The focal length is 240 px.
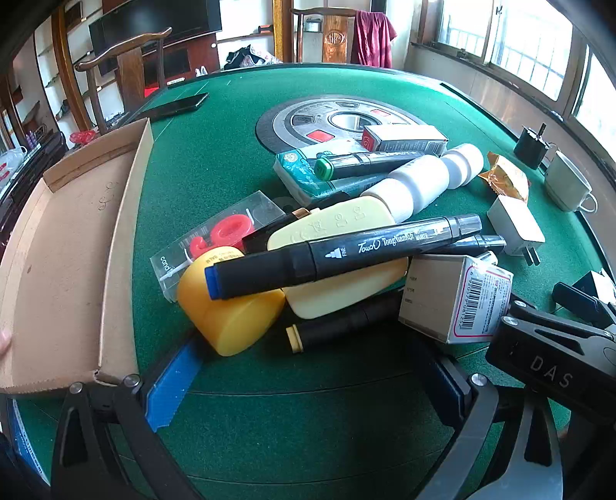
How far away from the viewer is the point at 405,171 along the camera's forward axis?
0.137 meters

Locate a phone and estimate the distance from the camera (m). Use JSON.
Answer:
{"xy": [173, 107], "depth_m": 0.295}

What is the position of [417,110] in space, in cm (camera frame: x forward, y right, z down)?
(29.2, 17.7, -23.7)

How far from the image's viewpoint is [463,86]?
3.095ft

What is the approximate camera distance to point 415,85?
41.0cm

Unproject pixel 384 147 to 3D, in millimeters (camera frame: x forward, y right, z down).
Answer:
(172, 64, -93)

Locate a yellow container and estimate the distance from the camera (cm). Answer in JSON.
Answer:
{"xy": [227, 315], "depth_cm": 8.2}

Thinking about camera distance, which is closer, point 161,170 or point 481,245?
point 481,245

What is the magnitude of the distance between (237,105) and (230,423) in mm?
367

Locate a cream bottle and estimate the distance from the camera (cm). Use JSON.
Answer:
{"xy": [339, 226], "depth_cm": 10.6}

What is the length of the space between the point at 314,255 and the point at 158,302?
0.102 m

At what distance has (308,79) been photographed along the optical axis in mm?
369

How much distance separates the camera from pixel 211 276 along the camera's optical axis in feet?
0.263

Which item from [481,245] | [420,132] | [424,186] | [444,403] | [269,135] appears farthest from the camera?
[269,135]

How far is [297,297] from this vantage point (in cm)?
9.8

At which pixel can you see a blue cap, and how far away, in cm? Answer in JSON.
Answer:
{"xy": [213, 282], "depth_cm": 8.0}

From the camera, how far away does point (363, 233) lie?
9.4 cm

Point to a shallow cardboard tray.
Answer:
[69,269]

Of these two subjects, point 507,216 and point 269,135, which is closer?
point 507,216

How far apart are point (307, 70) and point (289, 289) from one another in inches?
21.75

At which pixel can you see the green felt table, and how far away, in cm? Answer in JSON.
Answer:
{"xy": [216, 162], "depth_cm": 19.8}

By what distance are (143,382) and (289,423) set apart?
65mm

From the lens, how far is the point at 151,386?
0.202 feet
